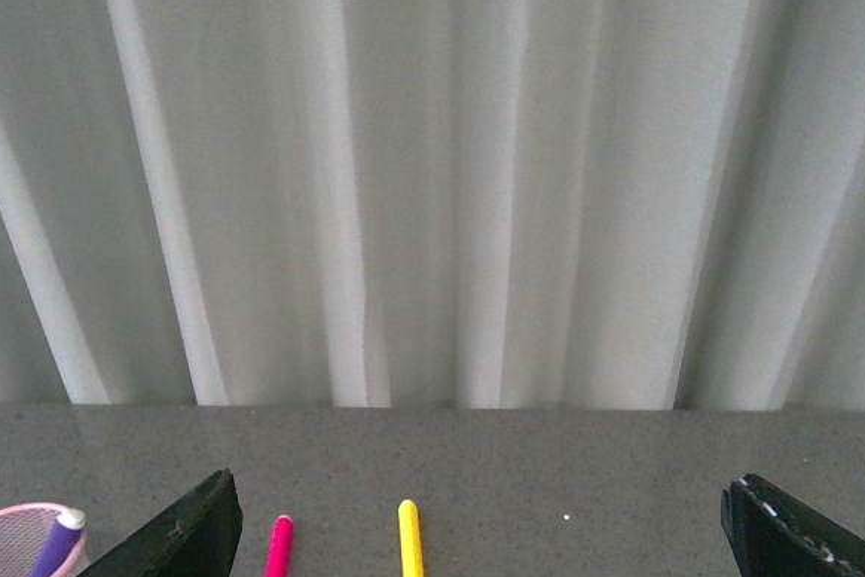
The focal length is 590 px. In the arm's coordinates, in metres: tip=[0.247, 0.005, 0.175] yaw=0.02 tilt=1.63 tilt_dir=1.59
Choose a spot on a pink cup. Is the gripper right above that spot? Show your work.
Pink cup: pixel (5, 567)
Where the gripper would land: below the picture
Offset right in the picture ~ -0.295 m
Offset up in the picture ~ 0.204 m
Picture right, in the arm's axes = (cos(yaw), sin(yaw)) = (cos(0.02), sin(0.02)) = (1.000, 0.020)
Picture up, in the arm's axes = (-sin(yaw), cos(yaw)) = (-0.020, 1.000)
Move = offset right * picture right + offset up * picture up = -0.295 * (1.000, 0.020) + 0.204 * (-0.020, 1.000) = (-0.299, 0.198) m
Goal = tip + move = (0.247, 0.005) + (-0.299, 0.198) = (-0.052, 0.203) m
Distance to move = sqrt((-0.299)**2 + 0.198**2) = 0.359 m
Lined up (within 0.02 m)? 0.359 >= 0.02, so no
